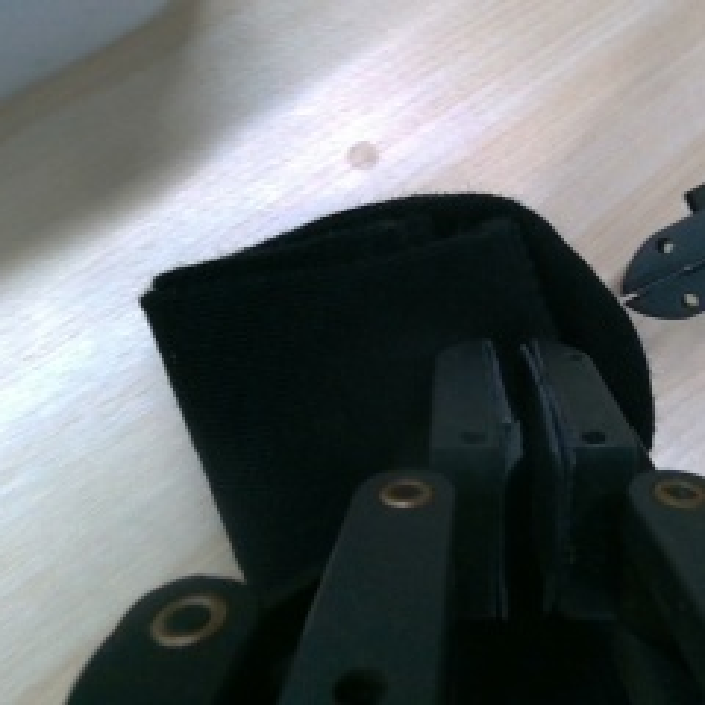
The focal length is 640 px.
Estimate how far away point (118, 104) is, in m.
0.12
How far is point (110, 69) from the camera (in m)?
0.12
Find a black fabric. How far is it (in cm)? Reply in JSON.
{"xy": [306, 327], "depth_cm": 9.1}
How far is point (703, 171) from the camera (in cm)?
16.3
